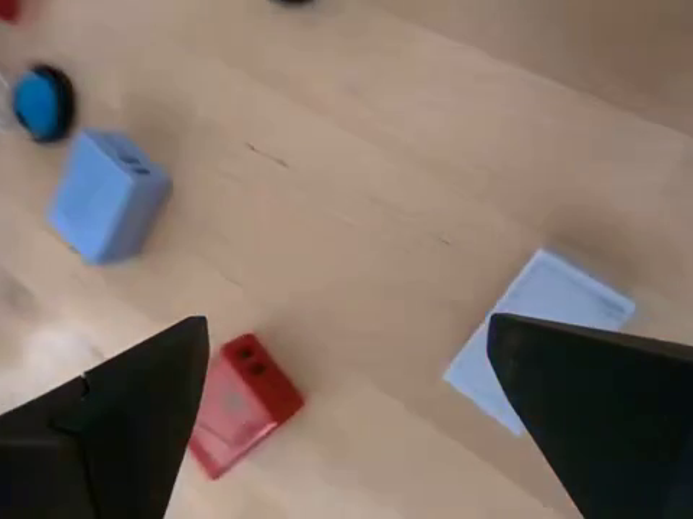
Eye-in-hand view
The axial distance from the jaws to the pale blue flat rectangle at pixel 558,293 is 2.3 in.
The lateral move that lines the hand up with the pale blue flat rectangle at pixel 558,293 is 3.1 in right.
